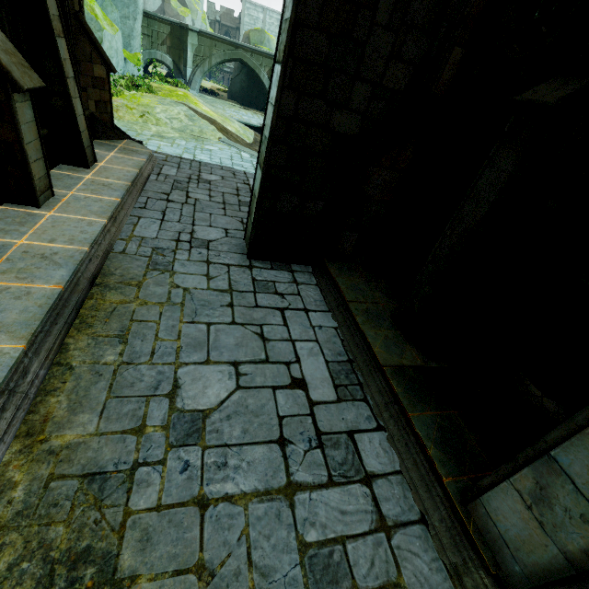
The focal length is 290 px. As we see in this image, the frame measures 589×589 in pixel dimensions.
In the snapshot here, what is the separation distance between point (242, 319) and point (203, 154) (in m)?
10.4

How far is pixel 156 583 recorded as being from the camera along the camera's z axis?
7.78 feet

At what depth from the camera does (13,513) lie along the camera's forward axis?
2.48 meters

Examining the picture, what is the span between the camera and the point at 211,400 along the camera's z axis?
3740 millimetres

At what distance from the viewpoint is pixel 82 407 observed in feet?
10.8

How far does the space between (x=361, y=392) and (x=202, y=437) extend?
92.1 inches

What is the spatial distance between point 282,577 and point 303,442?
48.9 inches

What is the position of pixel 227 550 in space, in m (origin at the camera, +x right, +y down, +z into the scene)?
(-0.60, 2.29, 2.63)

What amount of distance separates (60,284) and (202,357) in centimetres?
231

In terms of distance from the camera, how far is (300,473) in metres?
3.30

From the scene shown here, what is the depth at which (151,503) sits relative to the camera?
9.05 ft

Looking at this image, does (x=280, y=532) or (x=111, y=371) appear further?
(x=111, y=371)

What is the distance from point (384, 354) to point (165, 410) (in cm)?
326

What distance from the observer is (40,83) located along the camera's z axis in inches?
196

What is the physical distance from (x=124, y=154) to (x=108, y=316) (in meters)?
7.28

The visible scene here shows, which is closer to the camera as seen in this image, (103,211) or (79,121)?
(103,211)

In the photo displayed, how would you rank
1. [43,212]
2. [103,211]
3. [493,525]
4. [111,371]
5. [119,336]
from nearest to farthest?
[493,525], [111,371], [119,336], [43,212], [103,211]

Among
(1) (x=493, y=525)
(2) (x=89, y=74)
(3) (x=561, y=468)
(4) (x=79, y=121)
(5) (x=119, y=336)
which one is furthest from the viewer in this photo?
(2) (x=89, y=74)

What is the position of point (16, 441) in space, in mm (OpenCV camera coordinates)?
(-2721, 1435, 2879)

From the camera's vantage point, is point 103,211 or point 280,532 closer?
point 280,532

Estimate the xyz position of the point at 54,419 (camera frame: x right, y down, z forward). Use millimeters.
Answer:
(-2541, 1322, 3121)

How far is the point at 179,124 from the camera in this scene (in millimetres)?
15094

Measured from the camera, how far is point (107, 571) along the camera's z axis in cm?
234
